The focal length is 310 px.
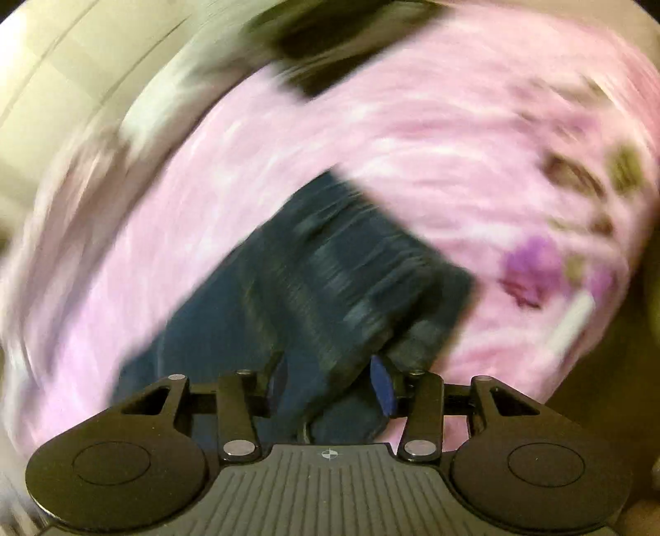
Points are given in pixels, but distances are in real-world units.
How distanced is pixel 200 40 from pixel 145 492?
2.306 ft

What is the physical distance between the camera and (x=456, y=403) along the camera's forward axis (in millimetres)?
87

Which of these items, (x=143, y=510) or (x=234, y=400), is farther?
(x=234, y=400)

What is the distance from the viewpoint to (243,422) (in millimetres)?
66

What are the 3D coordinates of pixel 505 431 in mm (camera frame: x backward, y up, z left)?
(-55, -32, -38)

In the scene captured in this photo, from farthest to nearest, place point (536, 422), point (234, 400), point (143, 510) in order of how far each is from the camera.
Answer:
point (234, 400) → point (536, 422) → point (143, 510)

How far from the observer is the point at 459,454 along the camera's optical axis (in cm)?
5.1

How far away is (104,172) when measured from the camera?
0.502 m

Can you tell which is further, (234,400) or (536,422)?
(234,400)

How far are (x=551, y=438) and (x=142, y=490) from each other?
0.082 meters

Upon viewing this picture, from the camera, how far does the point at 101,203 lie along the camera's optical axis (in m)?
0.519

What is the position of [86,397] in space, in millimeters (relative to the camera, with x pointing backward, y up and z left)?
(-399, -205, 457)

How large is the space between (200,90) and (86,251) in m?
0.425

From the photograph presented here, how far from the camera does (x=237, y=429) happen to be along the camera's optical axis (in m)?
0.063

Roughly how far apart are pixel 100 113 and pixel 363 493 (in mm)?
772

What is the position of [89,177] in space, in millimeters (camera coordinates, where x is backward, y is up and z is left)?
(-490, 247, 549)

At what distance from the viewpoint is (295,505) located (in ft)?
0.133

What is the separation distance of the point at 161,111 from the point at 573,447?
28.84 inches

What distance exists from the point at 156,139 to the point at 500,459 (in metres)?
0.711

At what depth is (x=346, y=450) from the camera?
2.23 inches

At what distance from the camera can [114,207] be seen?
1.772ft

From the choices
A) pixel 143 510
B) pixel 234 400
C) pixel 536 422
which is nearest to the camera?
pixel 143 510

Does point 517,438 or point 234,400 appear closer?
point 517,438
